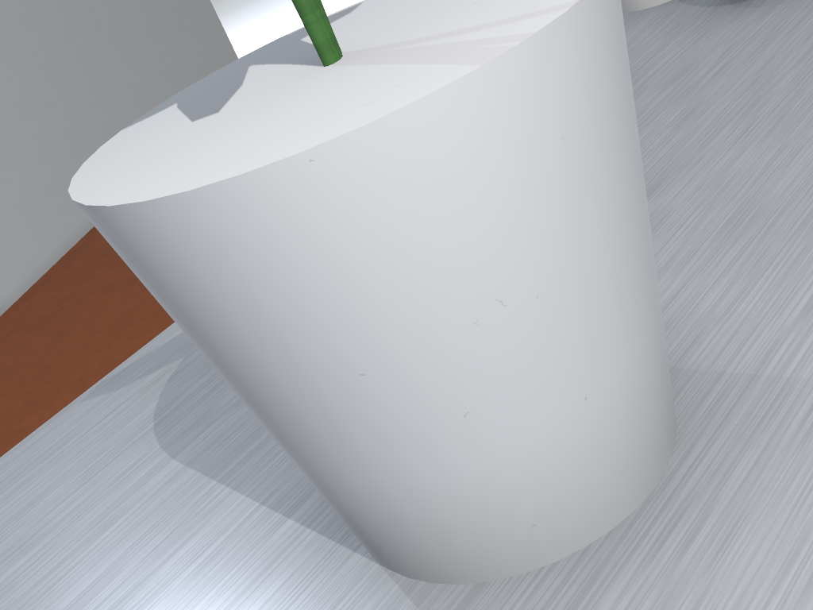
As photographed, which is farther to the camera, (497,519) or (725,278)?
(725,278)

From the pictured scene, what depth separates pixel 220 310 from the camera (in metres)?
0.209

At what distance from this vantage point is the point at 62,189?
4.147 metres

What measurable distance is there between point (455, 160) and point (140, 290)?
3.228 m

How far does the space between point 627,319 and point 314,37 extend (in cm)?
9.4

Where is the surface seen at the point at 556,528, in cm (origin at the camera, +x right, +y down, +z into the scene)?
(3.5, 5.2, 24.0)

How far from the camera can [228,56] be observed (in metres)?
5.679

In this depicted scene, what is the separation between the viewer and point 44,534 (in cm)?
35.8

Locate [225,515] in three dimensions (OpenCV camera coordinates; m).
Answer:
(-0.057, 0.066, 0.322)

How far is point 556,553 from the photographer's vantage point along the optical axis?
0.801 feet

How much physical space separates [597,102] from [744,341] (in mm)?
116

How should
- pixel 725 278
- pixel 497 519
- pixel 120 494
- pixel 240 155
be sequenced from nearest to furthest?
pixel 240 155 < pixel 497 519 < pixel 725 278 < pixel 120 494

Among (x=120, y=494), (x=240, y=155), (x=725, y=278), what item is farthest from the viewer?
(x=120, y=494)

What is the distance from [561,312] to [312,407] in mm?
57

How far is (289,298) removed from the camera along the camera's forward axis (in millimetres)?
200

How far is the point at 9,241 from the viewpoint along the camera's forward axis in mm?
3806

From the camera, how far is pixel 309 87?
0.223m

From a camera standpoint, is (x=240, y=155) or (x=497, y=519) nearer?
(x=240, y=155)

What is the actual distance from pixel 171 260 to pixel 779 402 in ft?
0.517

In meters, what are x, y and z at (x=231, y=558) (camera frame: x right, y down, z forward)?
(-0.051, 0.074, 0.300)

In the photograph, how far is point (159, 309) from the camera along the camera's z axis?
3.072m

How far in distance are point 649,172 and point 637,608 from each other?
0.235 metres

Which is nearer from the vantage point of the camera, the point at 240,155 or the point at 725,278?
the point at 240,155
